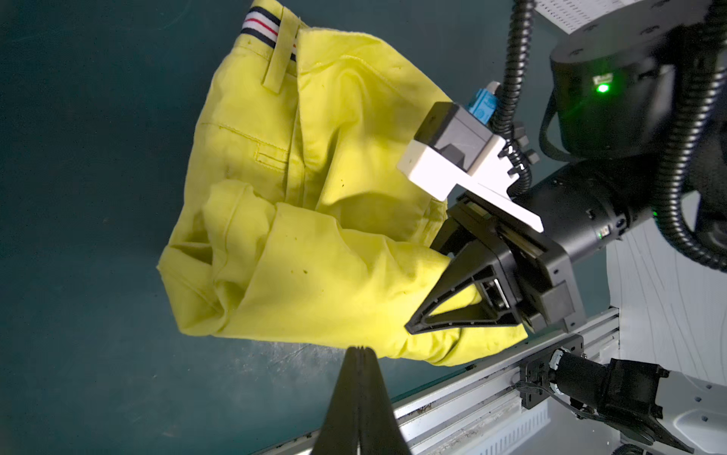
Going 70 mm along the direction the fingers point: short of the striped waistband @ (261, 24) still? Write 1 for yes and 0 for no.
1
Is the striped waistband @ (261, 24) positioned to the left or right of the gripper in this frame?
From what I can see, left.
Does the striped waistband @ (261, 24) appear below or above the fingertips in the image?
In the image, the striped waistband @ (261, 24) is above the fingertips.
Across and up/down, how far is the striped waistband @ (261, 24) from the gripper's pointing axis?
It's 62 mm left and 119 mm up in the gripper's frame.
